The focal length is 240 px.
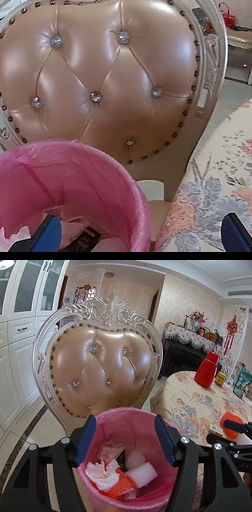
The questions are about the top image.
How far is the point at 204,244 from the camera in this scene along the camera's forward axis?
215mm

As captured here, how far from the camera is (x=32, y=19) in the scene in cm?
41.4

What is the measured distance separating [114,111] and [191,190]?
0.792 ft

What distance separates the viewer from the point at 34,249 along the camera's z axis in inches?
3.14

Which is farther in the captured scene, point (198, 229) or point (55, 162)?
point (55, 162)

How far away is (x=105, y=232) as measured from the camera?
1.207 ft

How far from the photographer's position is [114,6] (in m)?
0.418

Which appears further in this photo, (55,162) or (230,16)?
(230,16)

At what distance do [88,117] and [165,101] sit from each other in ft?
0.521

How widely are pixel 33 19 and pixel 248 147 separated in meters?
0.449

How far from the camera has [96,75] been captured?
1.441 feet

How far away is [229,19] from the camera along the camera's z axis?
3.159m

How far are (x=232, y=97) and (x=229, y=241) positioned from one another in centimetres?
233.6

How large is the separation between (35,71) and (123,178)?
300 millimetres

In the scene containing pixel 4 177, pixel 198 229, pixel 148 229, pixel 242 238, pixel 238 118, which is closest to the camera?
pixel 242 238

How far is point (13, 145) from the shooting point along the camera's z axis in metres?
0.497

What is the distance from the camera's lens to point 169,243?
221 mm

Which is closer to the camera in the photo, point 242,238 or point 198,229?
point 242,238

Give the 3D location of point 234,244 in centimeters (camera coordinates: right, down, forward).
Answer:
(4.7, 5.0, 8.7)

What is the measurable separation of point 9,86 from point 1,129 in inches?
3.93

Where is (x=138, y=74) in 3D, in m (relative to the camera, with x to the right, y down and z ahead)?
(0.022, -0.096, 0.444)

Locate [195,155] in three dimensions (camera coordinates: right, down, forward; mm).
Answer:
(105, 43, 347)

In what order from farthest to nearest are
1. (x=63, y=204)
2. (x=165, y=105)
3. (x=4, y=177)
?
(x=165, y=105)
(x=63, y=204)
(x=4, y=177)
